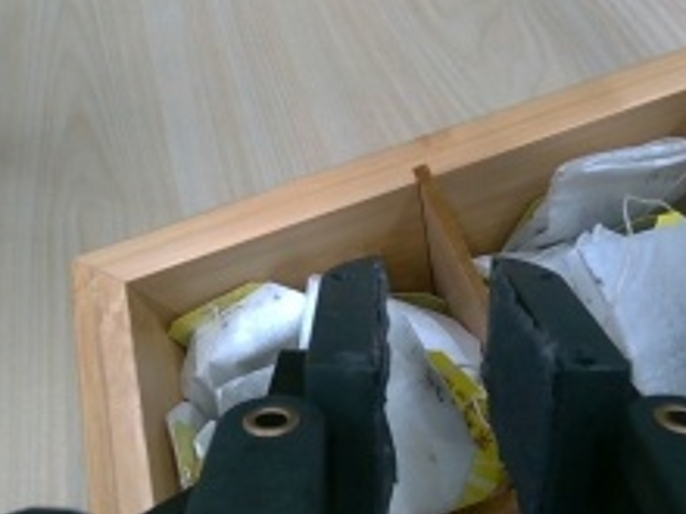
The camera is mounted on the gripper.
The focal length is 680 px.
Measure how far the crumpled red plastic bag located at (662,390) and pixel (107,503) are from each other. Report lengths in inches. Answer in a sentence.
I'd need a view that shows the crumpled red plastic bag, and this one doesn't.
nearer the camera? pixel (494,66) or pixel (51,88)
Answer in a sentence.
In the depth comparison of pixel (494,66) and pixel (51,88), the closer one is pixel (494,66).
At which pixel can you see a white tea bag, and how far away, in inches?
(425,415), 4.2 inches
